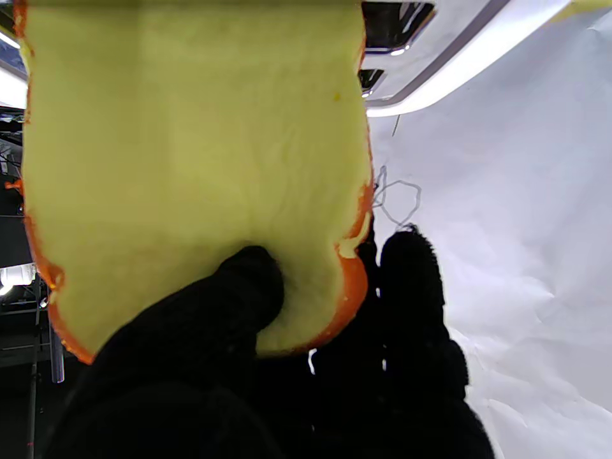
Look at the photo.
(1) How far apart, point to point, are the surface at (354, 53) and the surface at (544, 417)?
(1) 53 in
(2) 13 in
(3) 6 in
(4) 26 in
Solution: (4) 26 in
(2) Report the depth value at the surface at (354, 53).
(1) 4 in
(2) 15 in
(3) 29 in
(4) 8 in
Solution: (1) 4 in
(3) I want to know how far the surface at (41, 81) is from the camera.
(1) 14 in
(2) 6 in
(3) 9 in
(4) 4 in
Solution: (4) 4 in
(4) Tell me whether the surface at (329, 272) is closer to the camera than the surface at (544, 417).
(1) Yes
(2) No
Solution: (1) Yes
(5) What distance is the surface at (572, 302) from the camera at?
(1) 13 in
(2) 40 in
(3) 23 in
Solution: (3) 23 in
(6) What is the Euclidean distance between the surface at (41, 81) and the surface at (329, 272)?
(1) 4 in
(2) 2 in
(3) 1 in
(4) 7 in
Solution: (1) 4 in
(7) What's the 3D distance the surface at (510, 77) to the surface at (160, 129)?
(1) 18 in
(2) 26 in
Solution: (2) 26 in
(8) From this vantage point, how far off is the surface at (160, 129)?
(1) 4 in
(2) 6 in
Solution: (1) 4 in
